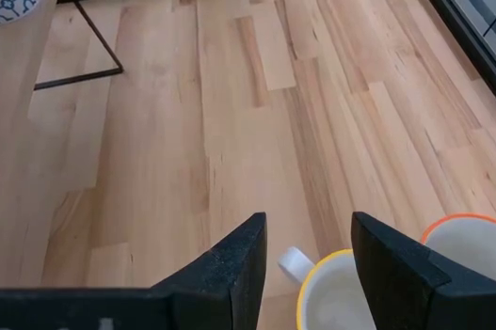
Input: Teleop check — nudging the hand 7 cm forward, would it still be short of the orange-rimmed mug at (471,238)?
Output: yes
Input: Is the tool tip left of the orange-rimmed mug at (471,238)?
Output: yes
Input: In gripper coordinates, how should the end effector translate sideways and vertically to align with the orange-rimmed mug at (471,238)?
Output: 13.3 cm to the right, then 7.4 cm down
